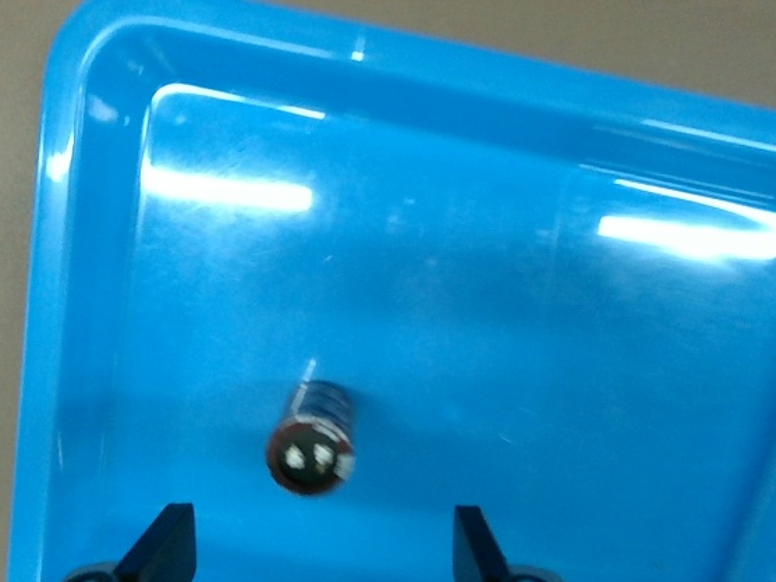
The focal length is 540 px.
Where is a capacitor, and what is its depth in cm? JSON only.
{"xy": [311, 458], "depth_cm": 18.8}
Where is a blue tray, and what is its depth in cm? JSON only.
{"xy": [537, 258], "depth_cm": 22.1}
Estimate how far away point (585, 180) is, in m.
0.214
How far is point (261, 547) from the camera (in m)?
0.247
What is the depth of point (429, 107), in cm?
19.2
